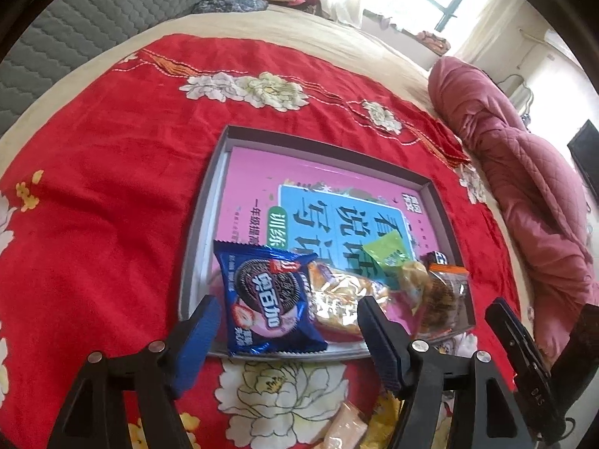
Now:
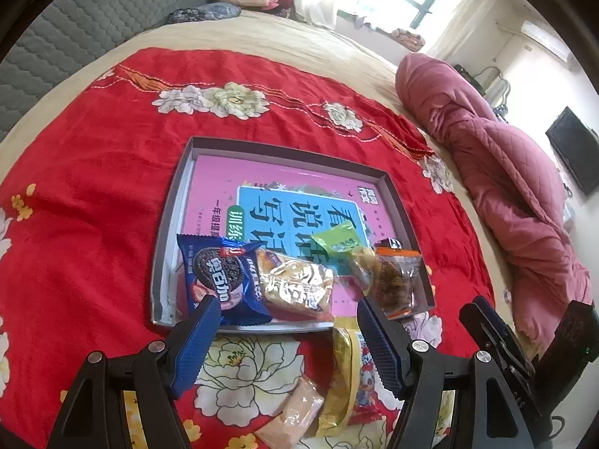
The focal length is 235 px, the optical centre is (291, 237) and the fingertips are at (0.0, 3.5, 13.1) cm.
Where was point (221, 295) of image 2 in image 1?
[270, 319]
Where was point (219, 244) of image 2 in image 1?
[267, 256]
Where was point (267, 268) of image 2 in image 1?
[318, 284]
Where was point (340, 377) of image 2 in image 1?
[387, 403]
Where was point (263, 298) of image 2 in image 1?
[315, 320]
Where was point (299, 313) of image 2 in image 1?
[349, 335]
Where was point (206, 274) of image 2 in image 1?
[251, 293]
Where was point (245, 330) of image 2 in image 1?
[291, 356]
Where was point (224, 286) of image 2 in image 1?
[274, 308]
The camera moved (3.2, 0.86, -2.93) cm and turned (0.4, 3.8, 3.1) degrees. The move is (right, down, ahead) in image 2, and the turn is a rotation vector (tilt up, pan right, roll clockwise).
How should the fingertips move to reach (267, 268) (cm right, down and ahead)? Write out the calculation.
Match in image 1: (318, 284)
Lens distortion: small
Corrected for the turn = (318, 284) rotated by (-0.4, -3.8, -3.1) degrees = (305, 284)
Disparity in x = 305 - 267 = 38 px
Pixels from centre = 305 - 291 = 14 px
Depth = (focal length × move right - pixels from centre × move ahead) / disparity = (235 × 3.2 - 14 × (-2.93)) / 38 = (752 - (-41.02)) / 38 = 793.02 / 38 = 20.9 cm
Right of the camera = (x - centre x) × depth / focal length = (267 - 291) × 20.9 / 235 = -2.1 cm
Down from the camera = (y - centre y) × depth / focal length = (268 - 237) × 20.9 / 235 = 2.8 cm
Offset = (right, down, depth) - fingertips = (-2.1, 2.8, 20.9) - (0.0, 3.5, 13.1) = (-2.1, -0.7, 7.8) cm
If I closed now, would that point be between the fingertips? no
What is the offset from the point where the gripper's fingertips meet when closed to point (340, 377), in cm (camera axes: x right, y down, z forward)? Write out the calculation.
Match in image 1: (387, 403)
Lens distortion: too large to triangulate
Estimated depth ≈ 17.7 cm
Right of the camera ≈ 4.3 cm
Down from the camera ≈ 12.3 cm
Offset = (right, down, depth) - fingertips = (4.3, 12.3, 17.7) - (0.0, 3.5, 13.1) = (4.3, 8.8, 4.6) cm
If I closed now, would that point be between the fingertips? no
